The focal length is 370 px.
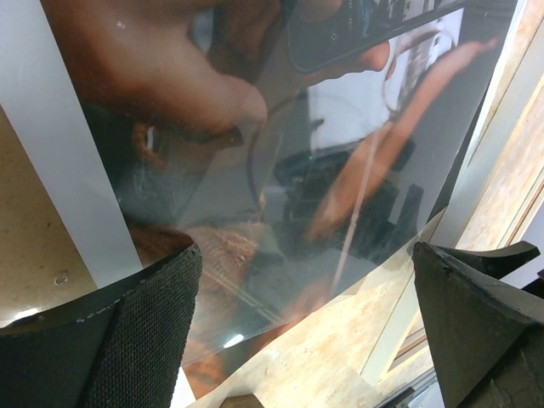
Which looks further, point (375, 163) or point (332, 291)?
point (332, 291)

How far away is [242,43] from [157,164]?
4.9cm

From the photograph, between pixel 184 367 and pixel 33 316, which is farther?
pixel 184 367

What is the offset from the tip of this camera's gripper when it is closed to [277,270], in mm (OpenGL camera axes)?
(-11, -17, -51)

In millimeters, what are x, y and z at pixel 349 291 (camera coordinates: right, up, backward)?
(58, -65, -270)

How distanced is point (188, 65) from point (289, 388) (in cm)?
26.7

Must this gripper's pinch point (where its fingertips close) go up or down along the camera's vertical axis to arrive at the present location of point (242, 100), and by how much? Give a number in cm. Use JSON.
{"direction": "up", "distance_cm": 5.7}

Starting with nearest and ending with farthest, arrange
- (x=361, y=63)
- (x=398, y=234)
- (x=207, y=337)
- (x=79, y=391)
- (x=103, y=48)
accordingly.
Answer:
(x=79, y=391) → (x=103, y=48) → (x=361, y=63) → (x=207, y=337) → (x=398, y=234)

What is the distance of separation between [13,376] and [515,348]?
91 mm

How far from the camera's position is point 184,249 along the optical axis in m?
0.14

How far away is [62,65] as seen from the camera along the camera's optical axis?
0.10 m

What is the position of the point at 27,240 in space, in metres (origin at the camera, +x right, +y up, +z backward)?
(-0.070, -0.010, -0.111)

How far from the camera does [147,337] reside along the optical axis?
102 mm

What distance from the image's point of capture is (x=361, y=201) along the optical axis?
0.22 metres

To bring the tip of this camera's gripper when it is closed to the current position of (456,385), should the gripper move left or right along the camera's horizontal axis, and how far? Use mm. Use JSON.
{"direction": "right", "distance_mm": 39}

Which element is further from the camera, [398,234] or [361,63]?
[398,234]

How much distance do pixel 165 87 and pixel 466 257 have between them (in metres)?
0.29

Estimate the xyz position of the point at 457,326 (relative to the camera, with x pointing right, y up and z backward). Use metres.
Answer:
(0.053, -0.035, -0.100)

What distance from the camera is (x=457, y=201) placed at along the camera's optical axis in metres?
0.33

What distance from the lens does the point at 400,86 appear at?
0.623 ft

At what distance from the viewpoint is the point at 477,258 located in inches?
12.19

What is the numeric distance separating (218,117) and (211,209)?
0.124 ft

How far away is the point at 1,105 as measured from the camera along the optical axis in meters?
0.09

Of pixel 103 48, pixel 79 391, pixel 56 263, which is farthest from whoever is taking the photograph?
pixel 56 263

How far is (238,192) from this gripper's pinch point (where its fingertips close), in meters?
0.04

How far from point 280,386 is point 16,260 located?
22.5 cm

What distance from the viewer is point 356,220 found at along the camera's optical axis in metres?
0.23
